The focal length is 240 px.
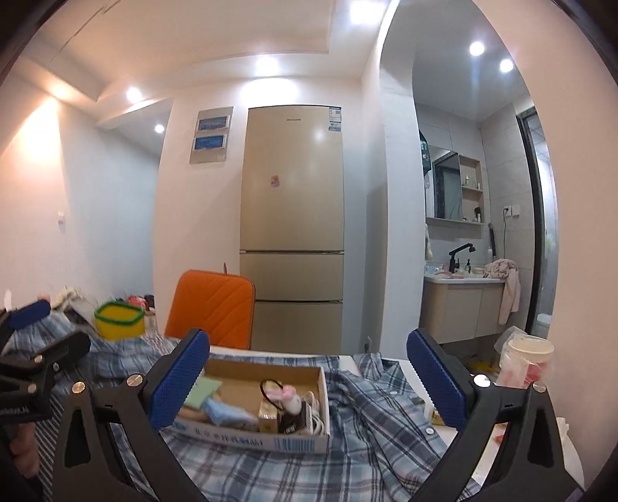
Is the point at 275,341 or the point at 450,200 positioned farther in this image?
the point at 450,200

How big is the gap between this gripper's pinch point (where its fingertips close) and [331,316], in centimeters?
108.6

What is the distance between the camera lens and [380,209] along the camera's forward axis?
1373 mm

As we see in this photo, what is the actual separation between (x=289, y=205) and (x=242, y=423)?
1.022 meters

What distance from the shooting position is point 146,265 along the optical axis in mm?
2949

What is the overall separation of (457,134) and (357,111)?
95.3 cm

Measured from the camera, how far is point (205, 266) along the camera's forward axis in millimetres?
1666

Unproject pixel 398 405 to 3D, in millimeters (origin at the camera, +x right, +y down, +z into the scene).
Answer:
(138, 225, 299)

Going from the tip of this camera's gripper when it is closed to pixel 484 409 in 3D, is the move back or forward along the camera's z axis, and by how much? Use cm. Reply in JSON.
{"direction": "back", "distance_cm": 8.3}

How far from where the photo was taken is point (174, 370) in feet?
0.236

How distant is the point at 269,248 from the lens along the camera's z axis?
3.799 ft

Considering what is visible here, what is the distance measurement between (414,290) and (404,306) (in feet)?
0.341

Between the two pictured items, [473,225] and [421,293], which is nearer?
[421,293]

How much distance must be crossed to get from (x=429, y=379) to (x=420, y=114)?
2.213 metres

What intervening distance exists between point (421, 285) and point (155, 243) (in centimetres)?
196.7

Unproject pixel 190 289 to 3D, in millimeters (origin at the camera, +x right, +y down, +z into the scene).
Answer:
(-384, 92, 696)

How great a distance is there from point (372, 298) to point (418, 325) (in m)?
0.355

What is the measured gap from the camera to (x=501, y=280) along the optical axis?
4.065ft

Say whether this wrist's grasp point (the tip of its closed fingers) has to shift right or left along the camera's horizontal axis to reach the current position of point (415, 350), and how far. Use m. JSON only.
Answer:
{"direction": "right", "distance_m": 0.048}

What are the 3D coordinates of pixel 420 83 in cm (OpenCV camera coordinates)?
(89.2, -142.0, 135.3)

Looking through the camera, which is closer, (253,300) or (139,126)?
(253,300)

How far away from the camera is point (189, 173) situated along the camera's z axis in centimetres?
162.3

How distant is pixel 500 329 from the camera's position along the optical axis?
1.287 meters

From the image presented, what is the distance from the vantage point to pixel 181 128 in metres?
1.597

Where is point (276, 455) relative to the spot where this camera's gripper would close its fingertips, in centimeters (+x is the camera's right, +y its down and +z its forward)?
(-4.1, 20.8, 9.1)

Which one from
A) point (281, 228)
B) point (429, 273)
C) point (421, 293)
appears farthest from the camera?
point (429, 273)

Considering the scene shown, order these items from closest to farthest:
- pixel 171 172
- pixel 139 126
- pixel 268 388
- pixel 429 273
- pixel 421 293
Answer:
pixel 268 388 < pixel 421 293 < pixel 429 273 < pixel 171 172 < pixel 139 126
